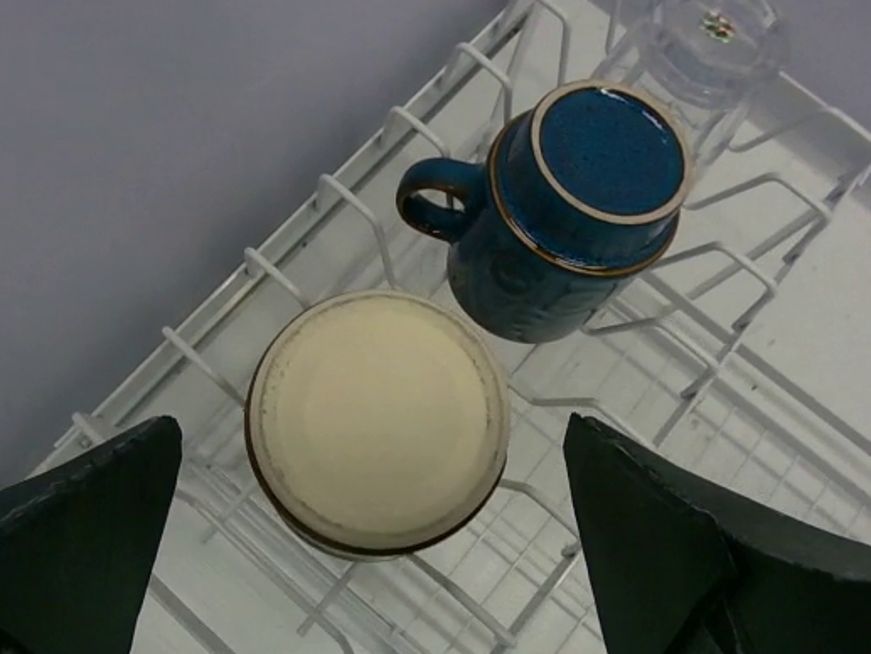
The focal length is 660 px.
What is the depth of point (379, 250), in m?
0.494
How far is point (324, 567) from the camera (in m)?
0.441
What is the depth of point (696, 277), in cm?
51.3
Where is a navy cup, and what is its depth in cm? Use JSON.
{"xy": [578, 192], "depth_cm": 18.5}
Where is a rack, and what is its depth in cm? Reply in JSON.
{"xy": [462, 644], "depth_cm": 43.9}
